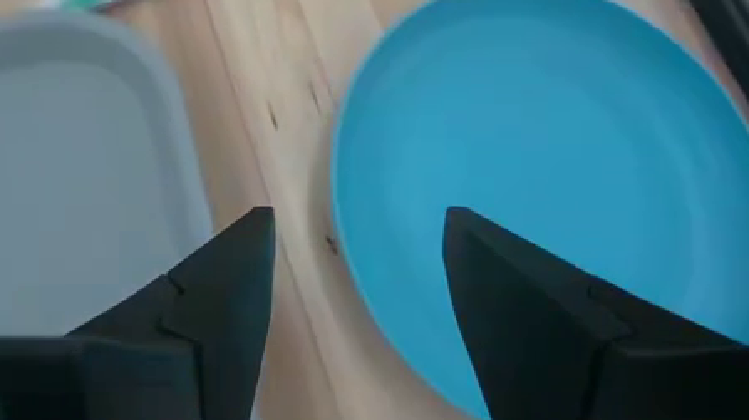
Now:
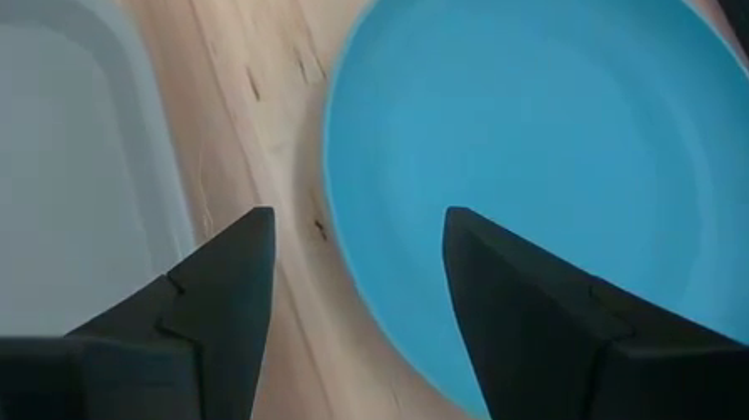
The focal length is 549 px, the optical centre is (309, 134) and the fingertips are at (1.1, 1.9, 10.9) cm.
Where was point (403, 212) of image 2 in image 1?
[408, 224]
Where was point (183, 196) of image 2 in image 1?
[208, 212]
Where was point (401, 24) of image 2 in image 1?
[406, 59]
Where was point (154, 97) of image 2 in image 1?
[184, 125]
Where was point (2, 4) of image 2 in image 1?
[55, 45]
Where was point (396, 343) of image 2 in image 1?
[397, 346]
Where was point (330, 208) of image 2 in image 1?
[338, 222]
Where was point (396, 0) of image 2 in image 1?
[401, 38]
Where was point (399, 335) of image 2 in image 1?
[401, 339]
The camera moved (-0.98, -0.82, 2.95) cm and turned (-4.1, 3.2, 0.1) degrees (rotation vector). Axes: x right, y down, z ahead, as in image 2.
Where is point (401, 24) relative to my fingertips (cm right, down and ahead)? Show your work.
In image 1: (406, 59)
Lens distortion: small
Without the rotation = (406, 59) rotated by (4.1, -3.2, -0.1) degrees = (375, 19)
Disparity in x = 375 - 401 = -26 px
Pixels from centre = 375 - 309 = 66 px
Depth = (focal length * move right - pixels from centre * move ahead) / disparity = (549 * (-0.98) - 66 * 2.95) / (-26) = (-538.02 - 194.7) / (-26) = -732.72 / (-26) = 28.2 cm
Right of the camera = (x - centre x) * depth / focal length = (401 - 309) * 28.2 / 549 = 4.7 cm
Down from the camera = (y - centre y) * depth / focal length = (24 - 134) * 28.2 / 549 = -5.7 cm
From the fingertips = (right, down, depth) - fingertips = (4.7, -5.7, 28.2) - (1.1, 1.9, 10.9) = (3.6, -7.6, 17.3) cm
Would the fingertips close on that exact spot? no
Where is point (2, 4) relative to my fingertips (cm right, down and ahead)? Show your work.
In image 1: (55, 45)
Lens distortion: small, but the parallax is too slight for a reliable depth
Estimated depth ≈ 24.9 cm
Right of the camera ≈ -14.1 cm
Down from the camera ≈ -6.0 cm
From the fingertips = (right, down, depth) - fingertips = (-14.1, -6.0, 24.9) - (1.1, 1.9, 10.9) = (-15.2, -7.9, 14.0) cm
Would the fingertips close on that exact spot? no
